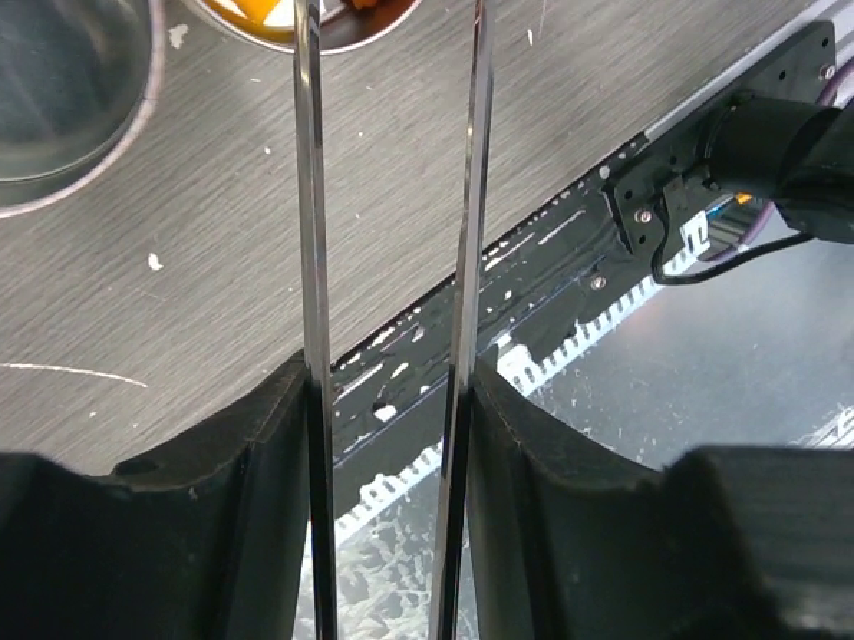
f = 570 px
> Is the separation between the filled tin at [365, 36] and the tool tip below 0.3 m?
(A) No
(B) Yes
(B) Yes
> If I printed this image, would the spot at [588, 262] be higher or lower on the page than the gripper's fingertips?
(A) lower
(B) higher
(B) higher
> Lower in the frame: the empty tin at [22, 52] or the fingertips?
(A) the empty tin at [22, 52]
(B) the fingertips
(B) the fingertips
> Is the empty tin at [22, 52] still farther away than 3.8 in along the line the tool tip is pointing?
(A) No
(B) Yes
(B) Yes
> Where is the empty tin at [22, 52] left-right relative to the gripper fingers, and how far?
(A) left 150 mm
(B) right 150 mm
(A) left 150 mm
